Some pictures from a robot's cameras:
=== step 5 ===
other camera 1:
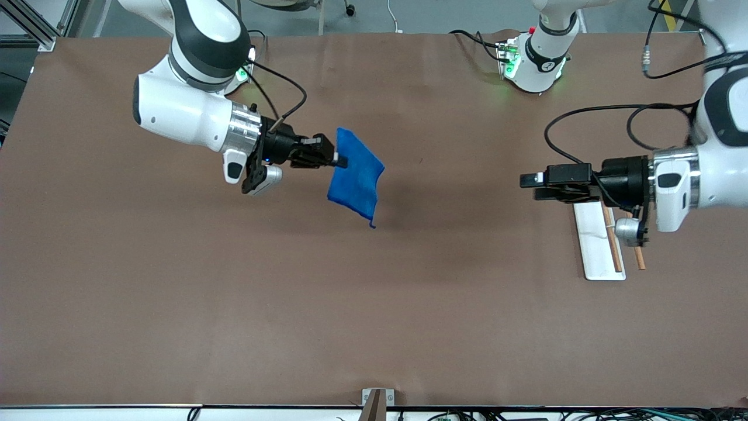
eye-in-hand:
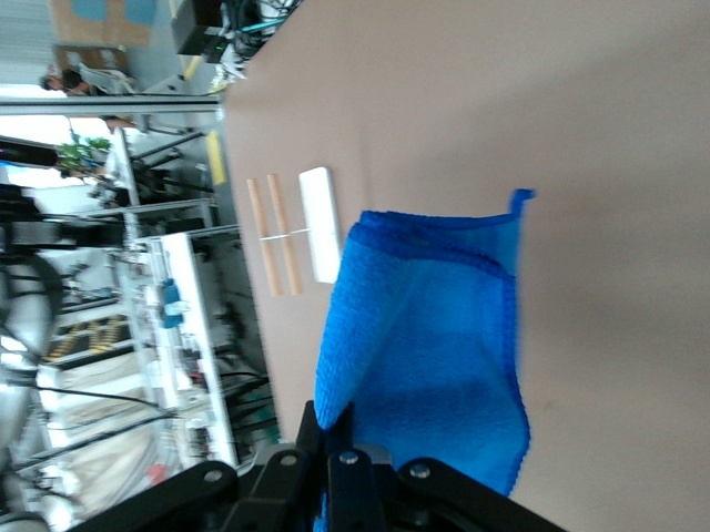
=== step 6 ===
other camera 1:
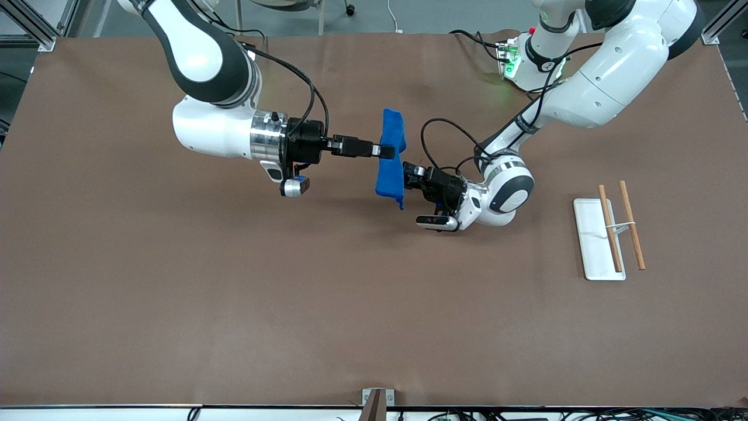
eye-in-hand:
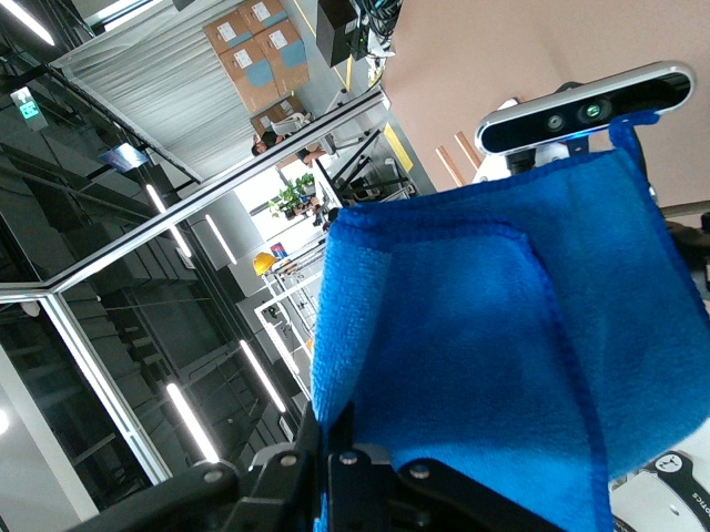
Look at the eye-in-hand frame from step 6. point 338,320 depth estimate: 6 inches.
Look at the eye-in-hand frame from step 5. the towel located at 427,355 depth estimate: 6 inches.
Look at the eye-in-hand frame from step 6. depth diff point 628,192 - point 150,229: -43 inches.
